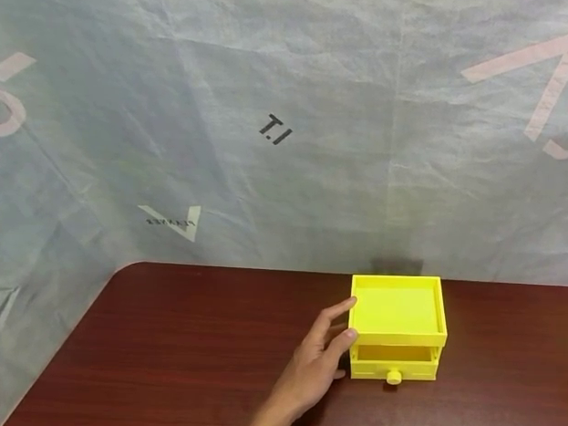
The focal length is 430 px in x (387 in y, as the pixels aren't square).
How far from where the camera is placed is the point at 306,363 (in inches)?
17.67

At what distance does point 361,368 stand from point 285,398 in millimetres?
136

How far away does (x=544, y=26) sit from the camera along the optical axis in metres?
0.353

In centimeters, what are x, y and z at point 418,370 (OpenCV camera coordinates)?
(16.8, 22.4, 51.3)

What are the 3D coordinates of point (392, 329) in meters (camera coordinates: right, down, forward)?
(0.121, 0.147, 0.469)

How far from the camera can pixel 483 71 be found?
1.287ft

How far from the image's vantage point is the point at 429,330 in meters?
0.459

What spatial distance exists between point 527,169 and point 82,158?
0.548 meters

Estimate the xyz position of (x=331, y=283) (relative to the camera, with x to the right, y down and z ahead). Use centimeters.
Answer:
(7.5, 12.8, 70.3)

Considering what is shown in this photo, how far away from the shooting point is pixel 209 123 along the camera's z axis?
497 millimetres

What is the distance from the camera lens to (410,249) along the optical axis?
0.602m

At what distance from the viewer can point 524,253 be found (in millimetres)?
576

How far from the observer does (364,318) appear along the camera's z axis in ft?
1.609

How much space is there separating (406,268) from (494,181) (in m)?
0.230

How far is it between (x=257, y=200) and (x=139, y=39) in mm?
222

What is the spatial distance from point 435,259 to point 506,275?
0.127m

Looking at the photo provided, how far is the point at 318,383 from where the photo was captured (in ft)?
1.412
